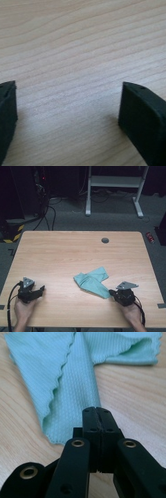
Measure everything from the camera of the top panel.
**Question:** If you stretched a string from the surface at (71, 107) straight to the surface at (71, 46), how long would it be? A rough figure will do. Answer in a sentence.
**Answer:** I'd say 2 in.

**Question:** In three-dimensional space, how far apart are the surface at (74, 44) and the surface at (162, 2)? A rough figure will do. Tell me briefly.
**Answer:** Just about 4 in.

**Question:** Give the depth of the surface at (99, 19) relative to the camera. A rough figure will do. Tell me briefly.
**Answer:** Estimated at 6 in.

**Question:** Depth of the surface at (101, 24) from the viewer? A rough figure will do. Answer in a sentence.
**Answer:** I'd say 6 in.

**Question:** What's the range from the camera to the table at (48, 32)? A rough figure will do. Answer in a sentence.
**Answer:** I'd estimate 6 in.

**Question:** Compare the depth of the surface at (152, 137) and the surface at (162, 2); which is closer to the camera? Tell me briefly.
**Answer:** the surface at (152, 137)

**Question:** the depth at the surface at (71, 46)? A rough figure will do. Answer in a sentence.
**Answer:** That's 5 in.

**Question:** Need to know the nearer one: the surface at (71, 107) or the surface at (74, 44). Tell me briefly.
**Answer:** The surface at (71, 107), by the look of it.

